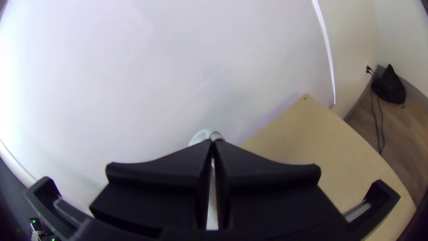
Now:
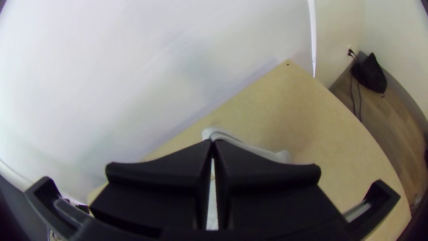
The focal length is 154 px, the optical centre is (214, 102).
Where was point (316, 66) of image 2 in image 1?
[336, 91]
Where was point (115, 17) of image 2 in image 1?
[152, 64]
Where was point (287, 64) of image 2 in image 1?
[305, 98]
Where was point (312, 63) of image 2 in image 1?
[332, 89]
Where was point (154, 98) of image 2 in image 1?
[188, 132]
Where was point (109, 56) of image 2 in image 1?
[148, 97]
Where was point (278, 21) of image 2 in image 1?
[295, 56]
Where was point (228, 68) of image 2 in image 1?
[253, 104]
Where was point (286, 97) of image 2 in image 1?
[302, 129]
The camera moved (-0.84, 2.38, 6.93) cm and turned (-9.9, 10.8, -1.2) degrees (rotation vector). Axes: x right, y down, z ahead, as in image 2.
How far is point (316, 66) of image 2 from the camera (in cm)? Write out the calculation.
Match in image 1: (336, 91)
Lens distortion: too large to triangulate
Depth by eye ≈ 70.8 cm
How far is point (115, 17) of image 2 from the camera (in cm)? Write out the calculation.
Match in image 1: (152, 64)
Lens distortion: too large to triangulate
Depth by eye ≈ 25.7 cm
